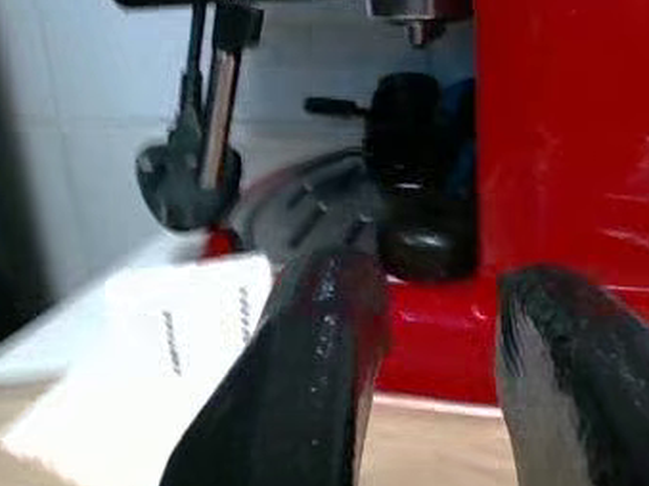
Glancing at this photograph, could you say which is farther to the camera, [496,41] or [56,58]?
[56,58]

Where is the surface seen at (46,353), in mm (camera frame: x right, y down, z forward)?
(-122, 48, 347)

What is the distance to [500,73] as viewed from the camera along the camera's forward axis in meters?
0.24

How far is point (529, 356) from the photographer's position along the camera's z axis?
0.09 meters

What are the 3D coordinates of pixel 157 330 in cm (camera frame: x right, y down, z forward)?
(-6.4, 3.3, 30.5)

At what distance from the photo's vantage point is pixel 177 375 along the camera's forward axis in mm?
295

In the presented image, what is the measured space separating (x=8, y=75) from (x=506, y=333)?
587mm

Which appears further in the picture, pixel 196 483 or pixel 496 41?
pixel 496 41

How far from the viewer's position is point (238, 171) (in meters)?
0.35

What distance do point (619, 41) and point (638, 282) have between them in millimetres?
80

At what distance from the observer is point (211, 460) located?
6.4 centimetres

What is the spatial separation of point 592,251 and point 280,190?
0.20m

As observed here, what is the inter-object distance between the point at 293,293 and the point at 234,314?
0.21 meters

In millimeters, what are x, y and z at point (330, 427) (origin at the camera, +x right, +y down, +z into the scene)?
(1, 15, 65)

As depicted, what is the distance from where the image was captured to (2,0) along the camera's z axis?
58.1 centimetres

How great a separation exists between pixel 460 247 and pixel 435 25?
106 millimetres

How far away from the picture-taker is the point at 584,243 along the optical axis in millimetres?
250

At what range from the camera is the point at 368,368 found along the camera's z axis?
3.15 inches

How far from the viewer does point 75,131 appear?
60.0cm

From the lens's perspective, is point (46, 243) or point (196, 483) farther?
point (46, 243)

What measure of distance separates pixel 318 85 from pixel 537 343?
437mm

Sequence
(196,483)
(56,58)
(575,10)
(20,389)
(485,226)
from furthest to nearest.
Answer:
1. (56,58)
2. (20,389)
3. (485,226)
4. (575,10)
5. (196,483)

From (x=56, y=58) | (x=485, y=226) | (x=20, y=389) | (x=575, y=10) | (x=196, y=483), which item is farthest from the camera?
(x=56, y=58)
